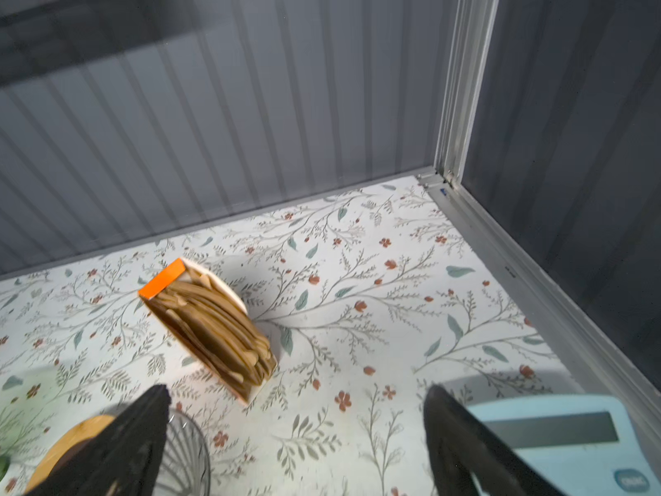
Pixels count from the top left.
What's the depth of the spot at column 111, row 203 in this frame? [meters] About 0.474 meters
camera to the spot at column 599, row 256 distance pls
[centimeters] About 32.5 centimeters
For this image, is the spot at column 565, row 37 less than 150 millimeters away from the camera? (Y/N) N
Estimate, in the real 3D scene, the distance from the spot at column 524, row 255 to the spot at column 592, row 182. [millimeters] About 124 millimeters
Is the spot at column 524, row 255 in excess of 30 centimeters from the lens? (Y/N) Y
